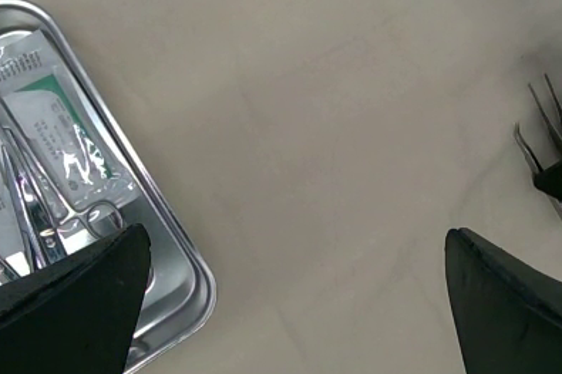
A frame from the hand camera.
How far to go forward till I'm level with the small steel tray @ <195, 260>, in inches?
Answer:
It's 4.4 in.
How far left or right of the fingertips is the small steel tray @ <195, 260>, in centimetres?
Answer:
Something like 7.9 cm left.
